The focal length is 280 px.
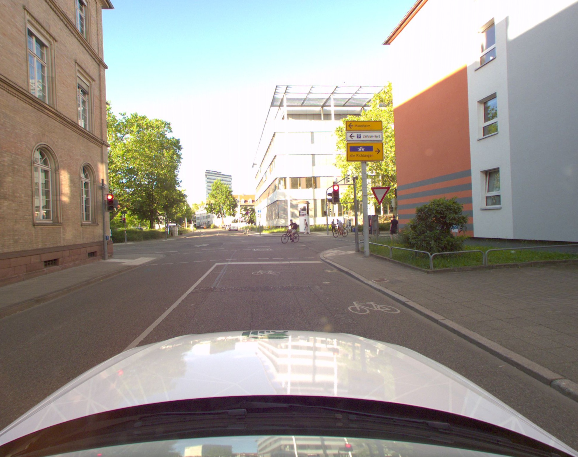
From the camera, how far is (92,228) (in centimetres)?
1251

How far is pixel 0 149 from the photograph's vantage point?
288 inches

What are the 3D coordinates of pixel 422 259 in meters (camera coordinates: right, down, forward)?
(4.02, 0.93, 9.14)

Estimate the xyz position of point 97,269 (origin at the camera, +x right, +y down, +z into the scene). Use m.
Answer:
(-7.27, 1.56, 10.06)

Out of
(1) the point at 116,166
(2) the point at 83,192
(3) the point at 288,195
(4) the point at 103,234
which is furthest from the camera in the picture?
(3) the point at 288,195

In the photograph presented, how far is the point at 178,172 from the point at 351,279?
106 ft

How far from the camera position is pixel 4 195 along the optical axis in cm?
740

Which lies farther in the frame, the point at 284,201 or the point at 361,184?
the point at 284,201

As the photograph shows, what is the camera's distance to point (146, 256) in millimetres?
15443

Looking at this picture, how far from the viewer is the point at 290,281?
7.67 m

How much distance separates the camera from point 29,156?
8.44 meters

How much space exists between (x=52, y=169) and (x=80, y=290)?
5579mm

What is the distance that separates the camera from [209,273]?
880 cm

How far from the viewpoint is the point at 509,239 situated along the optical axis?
11.4m

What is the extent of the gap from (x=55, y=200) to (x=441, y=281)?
42.3 feet

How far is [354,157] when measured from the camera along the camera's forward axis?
1139cm

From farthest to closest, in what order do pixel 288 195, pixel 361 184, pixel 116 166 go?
1. pixel 288 195
2. pixel 361 184
3. pixel 116 166

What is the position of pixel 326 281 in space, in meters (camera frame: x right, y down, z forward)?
(0.96, 1.40, 7.77)

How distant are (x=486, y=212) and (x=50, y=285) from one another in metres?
15.4

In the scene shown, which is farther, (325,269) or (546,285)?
(325,269)

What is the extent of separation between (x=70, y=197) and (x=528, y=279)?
48.8ft

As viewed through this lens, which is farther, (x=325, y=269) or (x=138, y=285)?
(x=325, y=269)

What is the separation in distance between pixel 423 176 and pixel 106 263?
1617 centimetres
